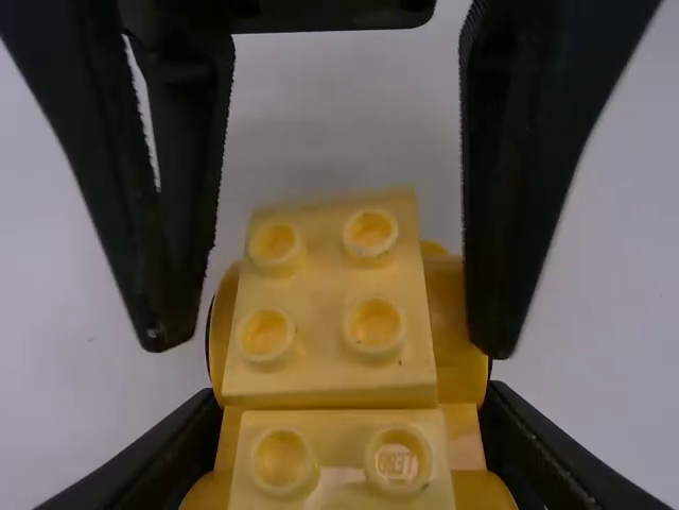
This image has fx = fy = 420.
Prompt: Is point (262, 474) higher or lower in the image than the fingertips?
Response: lower

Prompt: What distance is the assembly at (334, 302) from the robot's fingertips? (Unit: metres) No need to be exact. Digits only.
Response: 0.04

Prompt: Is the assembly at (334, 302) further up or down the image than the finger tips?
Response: up

